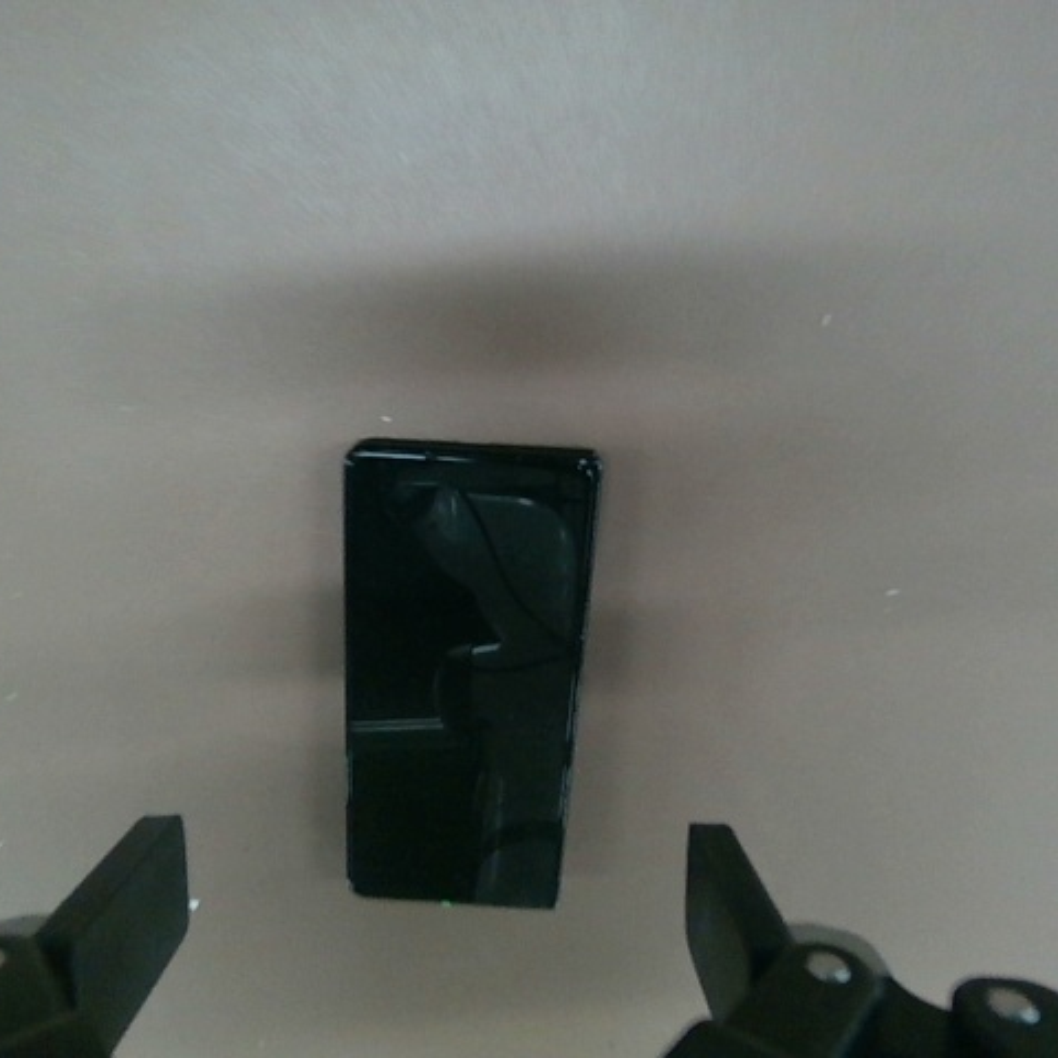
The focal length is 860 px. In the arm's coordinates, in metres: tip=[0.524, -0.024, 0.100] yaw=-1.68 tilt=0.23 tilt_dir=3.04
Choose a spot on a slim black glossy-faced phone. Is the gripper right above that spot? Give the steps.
Slim black glossy-faced phone: pixel (468, 538)
Going straight down, the gripper lands at: (460, 633)
Error right in the picture ≈ 0.003 m
Error up in the picture ≈ 0.029 m
Picture right, in the arm's axes = (cos(yaw), sin(yaw)) = (cos(-1.68), sin(-1.68)) = (-0.109, -0.994)
Picture up, in the arm's axes = (-sin(yaw), cos(yaw)) = (0.994, -0.109)
Move = error right × picture right + error up × picture up = 0.003 × (-0.109, -0.994) + 0.029 × (0.994, -0.109) = (0.028, -0.006) m
Target = tip + move = (0.524, -0.024) + (0.028, -0.006) = (0.552, -0.030) m
Distance to move = √(0.028² + (-0.006)²) = 0.029 m
Lined up (within 0.02 m)? 0.029 ≥ 0.02, so no
